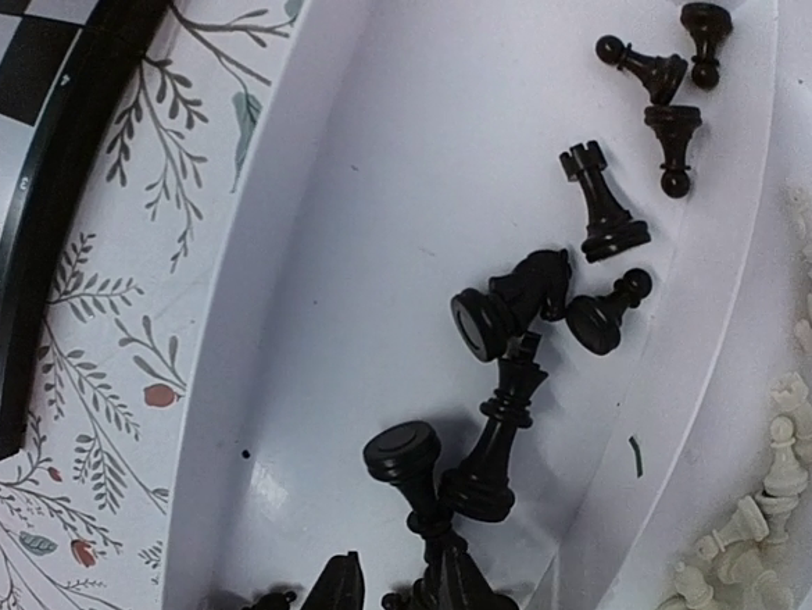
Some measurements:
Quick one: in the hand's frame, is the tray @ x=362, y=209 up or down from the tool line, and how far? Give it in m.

It's 0.065 m up.

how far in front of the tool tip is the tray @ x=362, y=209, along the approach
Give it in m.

0.055 m along the approach axis.

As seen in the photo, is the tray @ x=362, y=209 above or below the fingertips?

In the photo, the tray @ x=362, y=209 is above the fingertips.

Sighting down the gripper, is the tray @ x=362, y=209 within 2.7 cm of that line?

no

